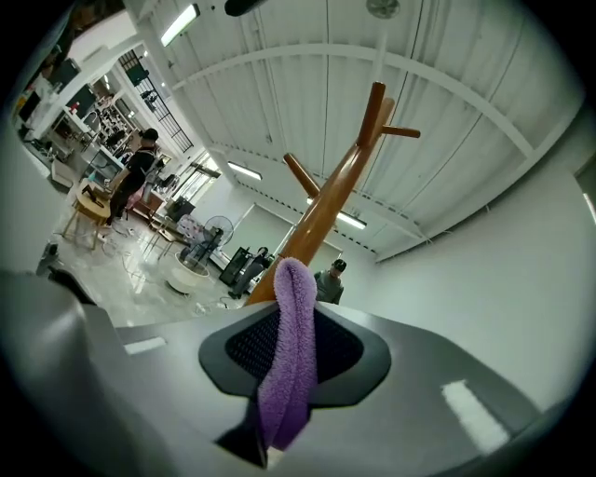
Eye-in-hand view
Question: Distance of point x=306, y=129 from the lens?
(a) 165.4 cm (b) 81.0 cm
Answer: a

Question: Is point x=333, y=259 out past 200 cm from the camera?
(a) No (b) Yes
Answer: b

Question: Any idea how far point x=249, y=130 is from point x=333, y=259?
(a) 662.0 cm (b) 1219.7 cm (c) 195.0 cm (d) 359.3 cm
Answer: d

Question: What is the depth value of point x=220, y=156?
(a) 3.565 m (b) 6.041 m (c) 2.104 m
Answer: a

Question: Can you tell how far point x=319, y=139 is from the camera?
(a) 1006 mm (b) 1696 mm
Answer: b

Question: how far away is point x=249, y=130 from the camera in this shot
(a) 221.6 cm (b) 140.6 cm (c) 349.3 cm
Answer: a

